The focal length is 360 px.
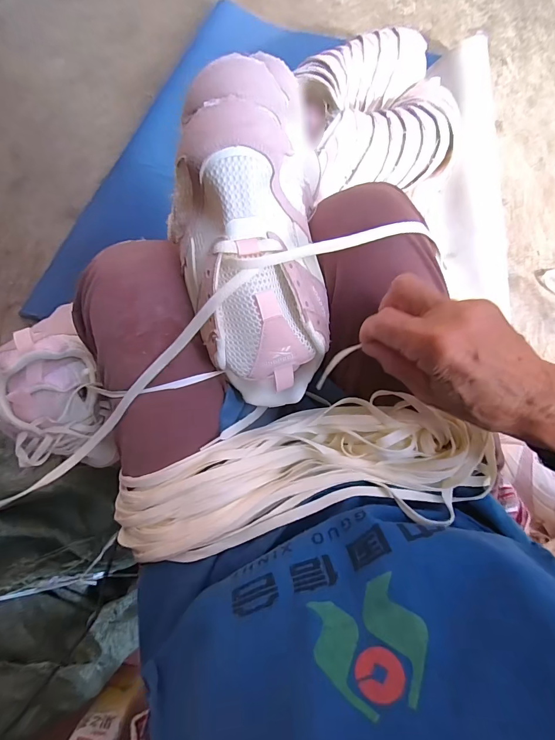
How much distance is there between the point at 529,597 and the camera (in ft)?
0.616

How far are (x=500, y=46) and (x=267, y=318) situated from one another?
117.0 cm

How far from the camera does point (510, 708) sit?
159 millimetres

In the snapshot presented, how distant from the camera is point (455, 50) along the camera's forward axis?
0.816 m

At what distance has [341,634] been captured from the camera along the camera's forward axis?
0.208 m

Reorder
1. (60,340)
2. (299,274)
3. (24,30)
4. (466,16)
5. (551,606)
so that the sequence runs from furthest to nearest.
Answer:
(466,16) > (24,30) > (60,340) > (299,274) > (551,606)

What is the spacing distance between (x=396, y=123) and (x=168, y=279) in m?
0.580

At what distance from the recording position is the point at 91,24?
0.867 m

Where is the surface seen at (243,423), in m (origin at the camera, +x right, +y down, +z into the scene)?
(-0.031, 0.048, 0.327)

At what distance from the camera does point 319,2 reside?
0.890 meters

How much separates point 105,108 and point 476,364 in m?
1.024

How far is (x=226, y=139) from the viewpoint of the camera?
8.63 inches

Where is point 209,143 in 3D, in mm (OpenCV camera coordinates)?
(-42, -139, 222)

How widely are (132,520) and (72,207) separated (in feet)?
2.333

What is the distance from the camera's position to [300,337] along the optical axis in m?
0.275

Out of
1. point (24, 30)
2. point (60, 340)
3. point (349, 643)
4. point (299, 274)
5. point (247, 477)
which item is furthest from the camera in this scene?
point (24, 30)

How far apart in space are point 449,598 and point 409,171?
688 mm

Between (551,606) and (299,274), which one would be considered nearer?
(551,606)

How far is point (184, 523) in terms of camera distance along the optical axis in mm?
288

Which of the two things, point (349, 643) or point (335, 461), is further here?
point (335, 461)

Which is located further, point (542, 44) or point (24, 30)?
point (542, 44)

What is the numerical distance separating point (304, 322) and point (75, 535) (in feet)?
1.883

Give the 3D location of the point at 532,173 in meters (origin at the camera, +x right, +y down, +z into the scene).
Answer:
(0.604, -0.464, 0.852)
